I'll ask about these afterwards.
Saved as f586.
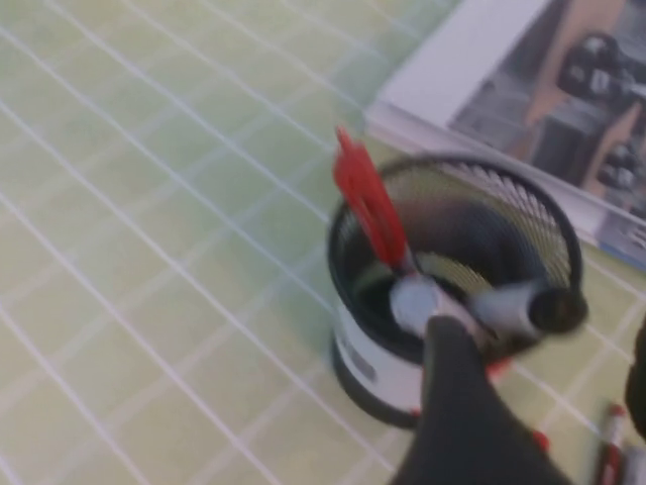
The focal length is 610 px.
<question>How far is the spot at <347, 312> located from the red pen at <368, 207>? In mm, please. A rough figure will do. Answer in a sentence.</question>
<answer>The distance separating the spot at <347, 312> and the red pen at <368, 207> is roughly 39 millimeters.</answer>
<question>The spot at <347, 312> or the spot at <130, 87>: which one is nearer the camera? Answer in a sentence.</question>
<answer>Between the spot at <130, 87> and the spot at <347, 312>, the nearer to the camera turns out to be the spot at <347, 312>.</answer>
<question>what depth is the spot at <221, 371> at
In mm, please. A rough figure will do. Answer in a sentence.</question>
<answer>The z-distance from the camera to the spot at <221, 371> is 298 millimeters.</answer>
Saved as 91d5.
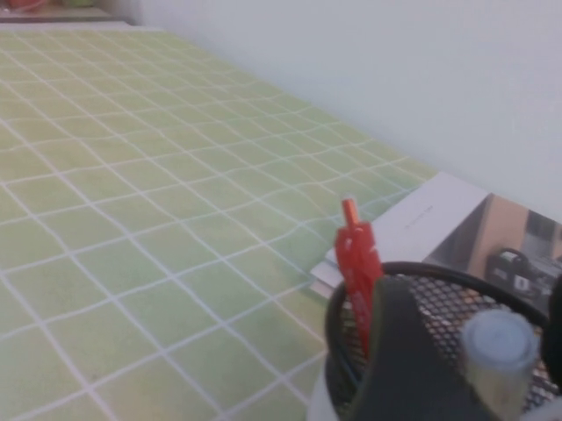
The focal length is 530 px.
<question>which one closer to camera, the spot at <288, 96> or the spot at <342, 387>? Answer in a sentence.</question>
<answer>Between the spot at <288, 96> and the spot at <342, 387>, the one more in the foreground is the spot at <342, 387>.</answer>
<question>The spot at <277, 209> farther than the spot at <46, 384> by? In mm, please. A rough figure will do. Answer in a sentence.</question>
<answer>Along the depth axis, the spot at <277, 209> lies beyond the spot at <46, 384> by 184 millimeters.</answer>
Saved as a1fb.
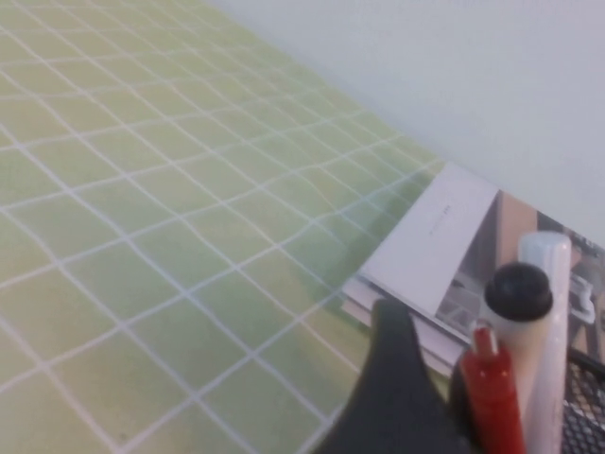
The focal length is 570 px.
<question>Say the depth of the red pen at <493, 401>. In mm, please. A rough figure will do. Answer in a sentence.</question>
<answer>The estimated depth of the red pen at <493, 401> from the camera is 142 millimeters.</answer>
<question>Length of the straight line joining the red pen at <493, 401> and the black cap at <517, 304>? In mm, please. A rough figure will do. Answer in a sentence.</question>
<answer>The distance separating the red pen at <493, 401> and the black cap at <517, 304> is roughly 25 millimeters.</answer>
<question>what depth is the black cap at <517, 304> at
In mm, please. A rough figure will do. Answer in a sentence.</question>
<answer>As far as I can tell, the black cap at <517, 304> is 137 millimeters from the camera.</answer>
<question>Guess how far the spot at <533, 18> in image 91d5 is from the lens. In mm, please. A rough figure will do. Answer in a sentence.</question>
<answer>The range from the camera to the spot at <533, 18> in image 91d5 is 472 millimeters.</answer>
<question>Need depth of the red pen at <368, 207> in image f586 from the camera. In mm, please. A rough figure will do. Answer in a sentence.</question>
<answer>As far as I can tell, the red pen at <368, 207> in image f586 is 223 millimeters from the camera.</answer>
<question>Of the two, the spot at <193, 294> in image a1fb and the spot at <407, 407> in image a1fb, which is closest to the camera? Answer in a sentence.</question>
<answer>Between the spot at <407, 407> in image a1fb and the spot at <193, 294> in image a1fb, the nearer to the camera turns out to be the spot at <407, 407> in image a1fb.</answer>
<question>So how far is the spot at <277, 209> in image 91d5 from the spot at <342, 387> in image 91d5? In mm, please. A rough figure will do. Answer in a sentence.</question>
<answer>The spot at <277, 209> in image 91d5 and the spot at <342, 387> in image 91d5 are 275 millimeters apart.</answer>
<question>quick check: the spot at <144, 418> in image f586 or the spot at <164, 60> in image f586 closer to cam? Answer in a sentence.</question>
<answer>The nearer to the camera, of the spot at <144, 418> in image f586 and the spot at <164, 60> in image f586, is the spot at <144, 418> in image f586.</answer>
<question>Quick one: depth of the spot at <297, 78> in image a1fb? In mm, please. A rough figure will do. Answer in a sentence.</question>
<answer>From the lens, the spot at <297, 78> in image a1fb is about 595 millimeters away.</answer>
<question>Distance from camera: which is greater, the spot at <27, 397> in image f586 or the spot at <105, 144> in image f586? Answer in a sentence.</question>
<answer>Of the spot at <27, 397> in image f586 and the spot at <105, 144> in image f586, the one farther from the camera is the spot at <105, 144> in image f586.</answer>
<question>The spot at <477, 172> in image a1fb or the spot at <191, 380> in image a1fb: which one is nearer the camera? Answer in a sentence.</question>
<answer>Between the spot at <191, 380> in image a1fb and the spot at <477, 172> in image a1fb, the nearer to the camera turns out to be the spot at <191, 380> in image a1fb.</answer>
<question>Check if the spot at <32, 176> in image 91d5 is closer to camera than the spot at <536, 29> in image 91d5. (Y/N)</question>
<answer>Y.</answer>
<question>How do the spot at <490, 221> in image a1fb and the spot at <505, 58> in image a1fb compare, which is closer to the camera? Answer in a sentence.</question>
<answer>Between the spot at <490, 221> in image a1fb and the spot at <505, 58> in image a1fb, the one closer to the camera is the spot at <490, 221> in image a1fb.</answer>
